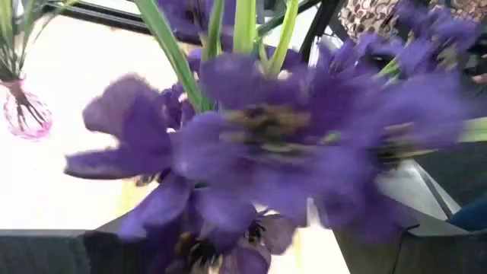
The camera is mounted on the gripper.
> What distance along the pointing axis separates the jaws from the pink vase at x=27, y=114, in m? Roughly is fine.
0.25 m
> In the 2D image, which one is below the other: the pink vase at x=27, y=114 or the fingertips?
the fingertips
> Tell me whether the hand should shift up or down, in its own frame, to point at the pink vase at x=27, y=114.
down
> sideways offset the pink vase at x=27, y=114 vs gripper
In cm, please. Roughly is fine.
left 33 cm
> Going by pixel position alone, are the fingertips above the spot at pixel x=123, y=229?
yes
